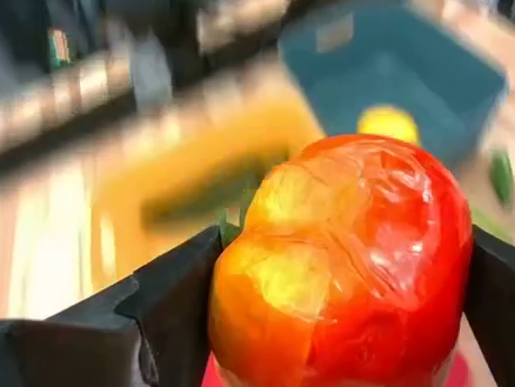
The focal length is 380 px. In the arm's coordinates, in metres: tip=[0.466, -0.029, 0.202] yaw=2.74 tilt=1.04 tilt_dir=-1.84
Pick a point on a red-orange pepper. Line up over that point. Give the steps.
Red-orange pepper: pixel (341, 262)
Going straight down, the gripper lands at: (338, 246)
Offset right in the picture ≈ 0.005 m
Offset up in the picture ≈ -0.019 m
Picture right, in the arm's axes = (cos(yaw), sin(yaw)) = (cos(2.74), sin(2.74)) = (-0.920, 0.391)
Picture up, in the arm's axes = (-sin(yaw), cos(yaw)) = (-0.391, -0.920)
Move = offset right × picture right + offset up × picture up = 0.005 × (-0.920, 0.391) + (-0.019) × (-0.391, -0.920) = (0.003, 0.019) m
Goal = tip + move = (0.466, -0.029) + (0.003, 0.019) = (0.469, -0.010) m
Distance to move = √(0.003² + 0.019²) = 0.019 m
Lined up before moving (within 0.02 m)? 0.019 < 0.02, so yes
